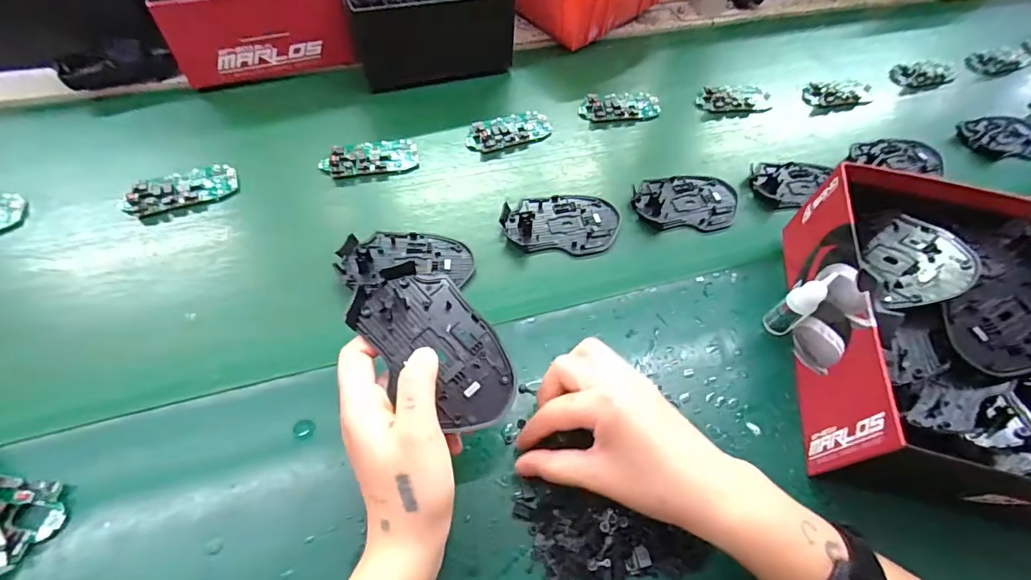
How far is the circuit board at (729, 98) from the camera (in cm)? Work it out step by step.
Endpoints: (695, 100), (770, 99)
Physical size ≈ 9.4 cm
Size in pixels = √((770 − 695)² + (100 − 99)²) = 75 px
Focal length ≈ 470 px
Distance from the camera = focal length × physical size / size in pixels = 470 × 9.4 / 75 = 58.9 cm
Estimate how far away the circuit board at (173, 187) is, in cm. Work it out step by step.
Endpoints: (120, 205), (238, 178)
Physical size ≈ 11.6 cm
Size in pixels = √((238 − 120)² + (205 − 178)²) = 121 px
Distance from the camera = focal length × physical size / size in pixels = 470 × 11.6 / 121 = 45.1 cm
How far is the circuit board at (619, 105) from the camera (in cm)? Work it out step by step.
Endpoints: (577, 110), (660, 106)
Physical size ≈ 9.9 cm
Size in pixels = √((660 − 577)² + (110 − 106)²) = 83 px
Distance from the camera = focal length × physical size / size in pixels = 470 × 9.9 / 83 = 56.1 cm
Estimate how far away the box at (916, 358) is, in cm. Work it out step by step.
Endpoints: (907, 172), (907, 494)
Physical size ≈ 24.3 cm
Size in pixels = 494 − 172 = 322 px
Distance from the camera = focal length × physical size / size in pixels = 470 × 24.3 / 322 = 35.5 cm
